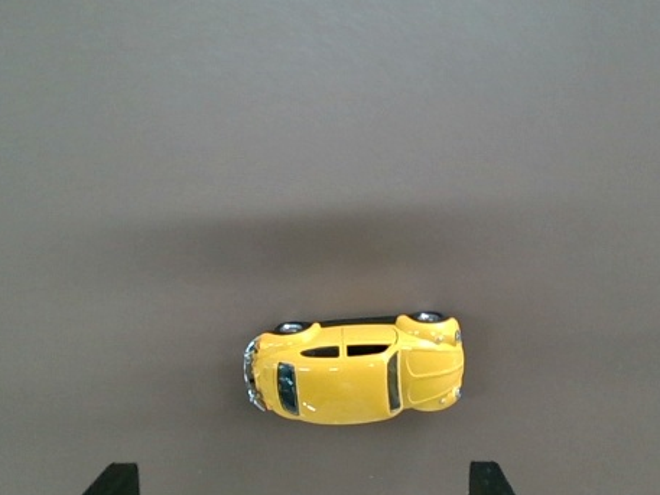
Input: Quick one: depth of the spot at pixel (420,336)? Answer in a sentence.
Output: It's 10.5 inches away.
Input: Is the spot at pixel (111,101) at less than 21 inches from the camera?
Output: yes
Input: Looking at this photo, what's the depth of the car at (355,373)? Answer in a sentence.
Output: The camera is 10.0 inches from the car at (355,373).
